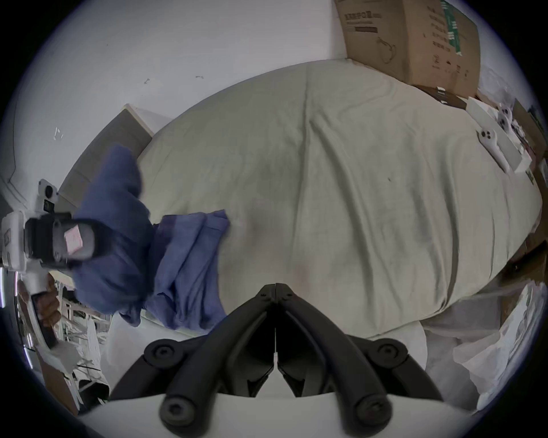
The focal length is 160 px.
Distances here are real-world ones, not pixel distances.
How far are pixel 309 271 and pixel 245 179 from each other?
182mm

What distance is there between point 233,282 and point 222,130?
41.2 cm

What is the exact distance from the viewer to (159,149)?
589 millimetres

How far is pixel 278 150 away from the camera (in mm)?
277

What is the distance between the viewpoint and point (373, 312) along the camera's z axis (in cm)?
12.4

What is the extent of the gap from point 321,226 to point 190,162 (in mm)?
375

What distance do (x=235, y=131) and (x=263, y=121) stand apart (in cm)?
7.5

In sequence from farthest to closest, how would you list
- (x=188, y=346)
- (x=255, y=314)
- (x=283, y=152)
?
(x=283, y=152)
(x=255, y=314)
(x=188, y=346)

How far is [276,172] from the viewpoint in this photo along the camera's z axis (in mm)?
250

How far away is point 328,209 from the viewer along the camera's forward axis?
192 millimetres

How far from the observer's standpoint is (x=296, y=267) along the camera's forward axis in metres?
0.173

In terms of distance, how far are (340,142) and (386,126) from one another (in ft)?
0.371

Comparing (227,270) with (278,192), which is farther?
(278,192)

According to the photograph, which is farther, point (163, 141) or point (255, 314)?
point (163, 141)

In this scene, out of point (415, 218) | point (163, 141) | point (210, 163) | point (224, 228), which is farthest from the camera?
point (163, 141)

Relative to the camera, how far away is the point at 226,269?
0.656 ft

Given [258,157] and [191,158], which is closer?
[258,157]

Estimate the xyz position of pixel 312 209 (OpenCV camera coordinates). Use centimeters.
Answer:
(4.8, -1.2, 20.0)

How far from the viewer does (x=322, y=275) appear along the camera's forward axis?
16.0 cm

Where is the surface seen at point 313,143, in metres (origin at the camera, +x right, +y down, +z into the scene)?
(0.068, -0.131, 0.256)

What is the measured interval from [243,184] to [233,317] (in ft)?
0.738

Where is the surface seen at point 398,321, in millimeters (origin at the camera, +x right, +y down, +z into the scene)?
(125, 103, 109)

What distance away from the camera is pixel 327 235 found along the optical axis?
17.8cm
